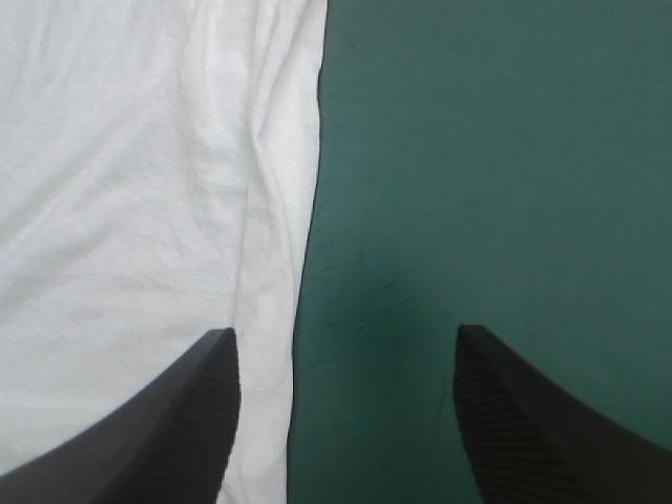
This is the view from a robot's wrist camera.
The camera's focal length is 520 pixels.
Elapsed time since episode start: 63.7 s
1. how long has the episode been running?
The episode has been running for 63.7 s.
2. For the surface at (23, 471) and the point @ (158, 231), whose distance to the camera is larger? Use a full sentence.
Between the surface at (23, 471) and the point @ (158, 231), the object deeper in the scene is the point @ (158, 231).
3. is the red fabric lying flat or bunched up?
The fabric in view is white, not red, and it lies mostly flat with a few soft folds.
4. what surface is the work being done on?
a plain dark green surface
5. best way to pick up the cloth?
pinch a folded edge gently, then lift slowly
